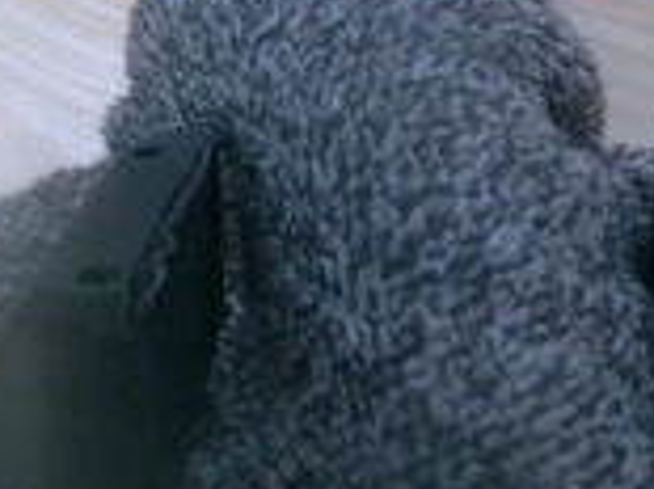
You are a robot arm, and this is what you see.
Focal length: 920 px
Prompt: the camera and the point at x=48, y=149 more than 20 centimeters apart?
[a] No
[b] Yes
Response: a

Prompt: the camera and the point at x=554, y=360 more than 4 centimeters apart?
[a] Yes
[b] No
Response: a

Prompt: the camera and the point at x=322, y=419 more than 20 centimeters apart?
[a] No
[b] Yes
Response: a

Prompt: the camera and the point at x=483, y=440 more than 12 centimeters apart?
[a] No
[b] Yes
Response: a

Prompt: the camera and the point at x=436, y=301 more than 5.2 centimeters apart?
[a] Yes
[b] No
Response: a

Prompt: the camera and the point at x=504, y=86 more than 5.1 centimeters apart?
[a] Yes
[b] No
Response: a

